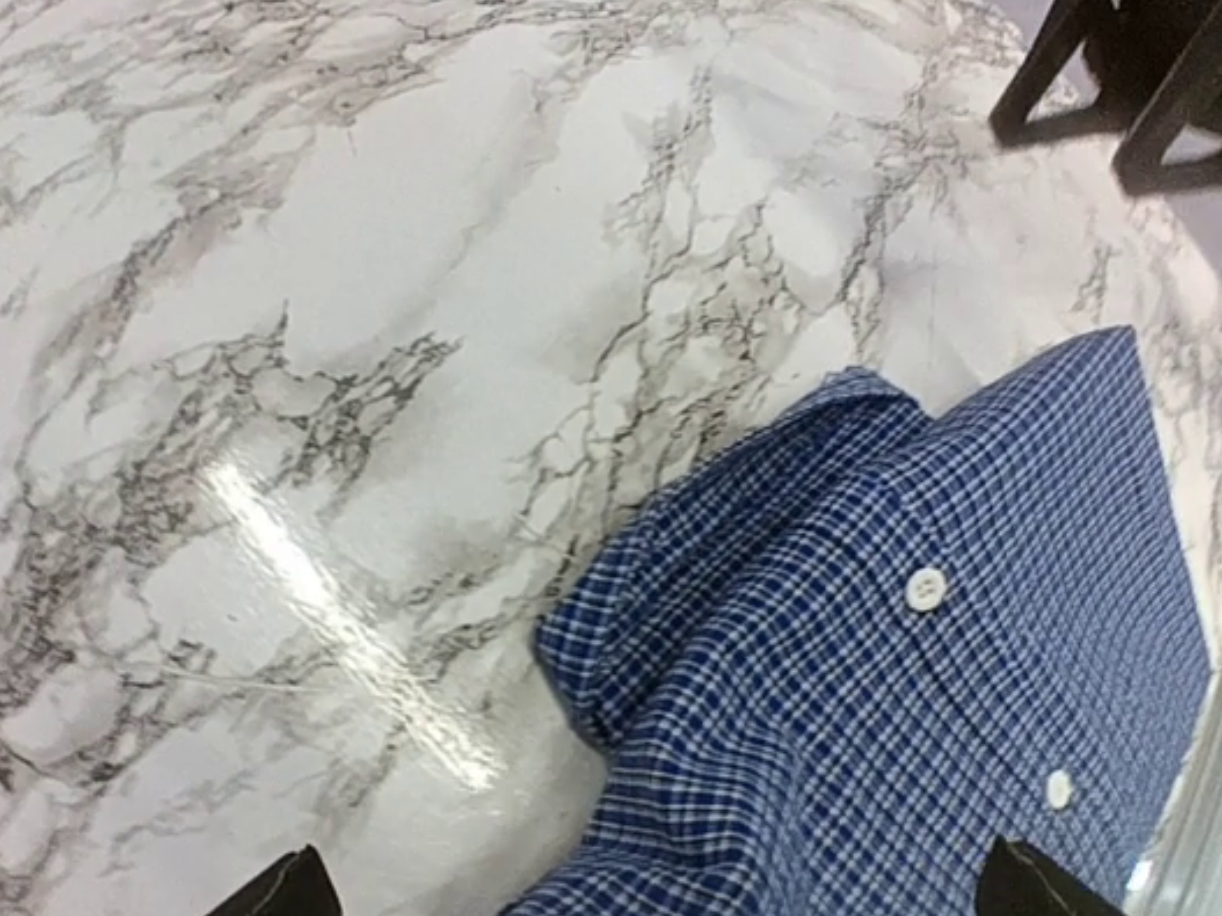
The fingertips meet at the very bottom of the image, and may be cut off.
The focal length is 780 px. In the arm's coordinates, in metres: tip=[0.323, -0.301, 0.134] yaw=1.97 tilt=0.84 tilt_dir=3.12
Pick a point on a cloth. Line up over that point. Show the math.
Cloth: pixel (824, 747)
Spot straight below the gripper: (471, 819)
Offset right in the picture ≈ 0.082 m
Offset up in the picture ≈ 0.020 m
Picture right, in the arm's axes = (cos(yaw), sin(yaw)) = (cos(1.97), sin(1.97)) = (-0.389, 0.921)
Picture up, in the arm's axes = (-sin(yaw), cos(yaw)) = (-0.921, -0.389)
Move = offset right · picture right + offset up · picture up = 0.082 · (-0.389, 0.921) + 0.020 · (-0.921, -0.389) = (-0.050, 0.068) m
Target = tip + move = (0.323, -0.301) + (-0.050, 0.068) = (0.273, -0.233) m
Distance to move = √((-0.050)² + 0.068²) = 0.084 m
Lined up already (within 0.02 m)? 0.084 ≥ 0.02, so no
